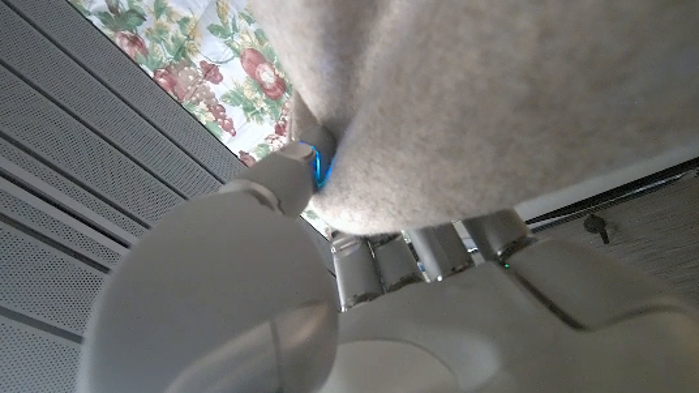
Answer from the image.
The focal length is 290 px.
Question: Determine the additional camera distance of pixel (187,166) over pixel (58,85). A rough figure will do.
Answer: 297 millimetres

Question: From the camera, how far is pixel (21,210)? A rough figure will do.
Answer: 967 millimetres

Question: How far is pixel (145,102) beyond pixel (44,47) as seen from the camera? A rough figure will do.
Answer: 216 millimetres

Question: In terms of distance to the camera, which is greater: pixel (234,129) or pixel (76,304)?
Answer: Pixel (76,304)

